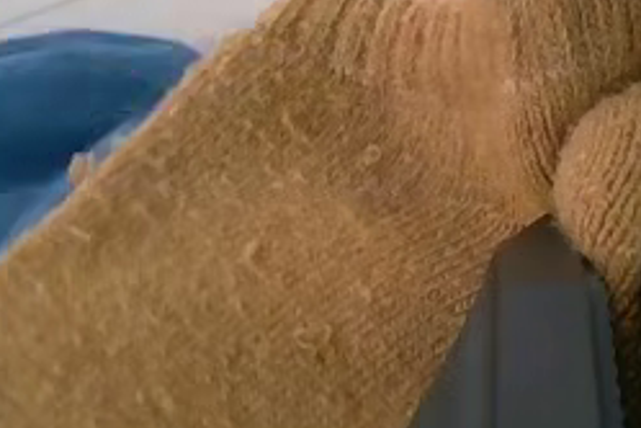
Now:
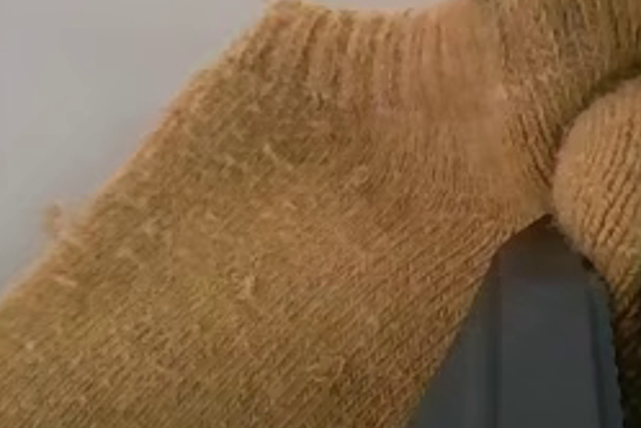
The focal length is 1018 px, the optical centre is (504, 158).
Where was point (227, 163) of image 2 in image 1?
moved
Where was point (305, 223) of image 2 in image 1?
moved
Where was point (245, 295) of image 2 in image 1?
moved
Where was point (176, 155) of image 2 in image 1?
moved
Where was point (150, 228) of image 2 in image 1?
moved
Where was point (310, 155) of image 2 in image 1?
moved
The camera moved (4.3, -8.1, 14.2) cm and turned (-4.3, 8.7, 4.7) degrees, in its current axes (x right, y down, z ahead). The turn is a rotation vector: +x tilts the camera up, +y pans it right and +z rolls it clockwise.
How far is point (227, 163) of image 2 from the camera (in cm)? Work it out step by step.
In image 1: it moved, so can't triangulate
Depth by eye ≈ 11.0 cm
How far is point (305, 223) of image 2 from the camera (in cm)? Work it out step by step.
In image 1: it moved, so can't triangulate
Depth by eye ≈ 10.7 cm
